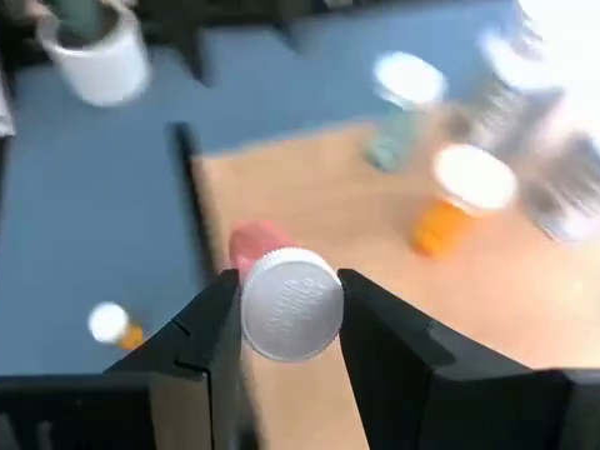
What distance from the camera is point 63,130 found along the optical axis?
0.436m

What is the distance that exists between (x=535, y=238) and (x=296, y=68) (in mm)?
352

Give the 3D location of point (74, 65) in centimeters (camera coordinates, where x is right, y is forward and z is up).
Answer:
(-23.8, 40.3, 16.9)

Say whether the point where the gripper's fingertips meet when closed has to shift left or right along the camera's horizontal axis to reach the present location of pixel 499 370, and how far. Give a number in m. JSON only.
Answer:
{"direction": "right", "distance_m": 0.030}

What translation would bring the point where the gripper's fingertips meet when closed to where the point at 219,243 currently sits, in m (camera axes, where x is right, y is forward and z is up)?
(-0.044, 0.113, 0.008)

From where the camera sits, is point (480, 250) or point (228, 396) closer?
point (228, 396)

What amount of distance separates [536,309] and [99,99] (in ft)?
1.494

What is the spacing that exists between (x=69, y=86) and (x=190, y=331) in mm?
513

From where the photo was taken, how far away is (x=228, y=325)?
2.95 inches

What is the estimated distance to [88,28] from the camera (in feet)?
1.300

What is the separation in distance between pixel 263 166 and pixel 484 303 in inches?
5.54

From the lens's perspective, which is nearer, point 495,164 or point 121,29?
point 495,164

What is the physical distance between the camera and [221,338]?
6.8 cm

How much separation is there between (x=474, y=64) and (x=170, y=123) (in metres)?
0.364

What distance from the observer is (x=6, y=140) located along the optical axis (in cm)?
42.7

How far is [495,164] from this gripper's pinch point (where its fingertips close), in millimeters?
115

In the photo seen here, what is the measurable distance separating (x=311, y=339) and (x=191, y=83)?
44.7cm

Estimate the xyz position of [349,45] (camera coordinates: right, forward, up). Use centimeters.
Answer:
(6.0, 51.2, 22.3)

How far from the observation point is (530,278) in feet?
0.727

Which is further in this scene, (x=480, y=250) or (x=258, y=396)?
(x=480, y=250)

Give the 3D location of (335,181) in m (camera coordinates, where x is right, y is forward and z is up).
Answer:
(0.020, 0.244, 0.025)

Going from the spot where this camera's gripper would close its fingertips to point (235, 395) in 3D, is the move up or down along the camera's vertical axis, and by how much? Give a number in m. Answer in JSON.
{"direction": "down", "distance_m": 0.019}

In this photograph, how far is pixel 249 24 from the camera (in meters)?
0.522

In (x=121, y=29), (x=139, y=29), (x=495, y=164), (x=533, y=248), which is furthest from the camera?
(x=139, y=29)

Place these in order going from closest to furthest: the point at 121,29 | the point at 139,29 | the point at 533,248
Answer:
the point at 533,248 → the point at 121,29 → the point at 139,29

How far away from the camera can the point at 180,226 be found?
387 millimetres

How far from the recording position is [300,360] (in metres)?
0.099
